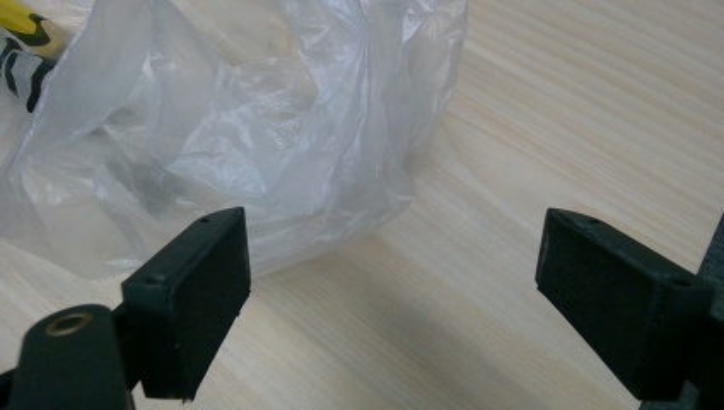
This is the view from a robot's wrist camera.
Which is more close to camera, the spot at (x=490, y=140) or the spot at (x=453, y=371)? The spot at (x=453, y=371)
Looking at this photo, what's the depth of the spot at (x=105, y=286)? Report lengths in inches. Approximately 6.3 inches
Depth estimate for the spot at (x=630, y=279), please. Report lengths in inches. Approximately 2.6 inches
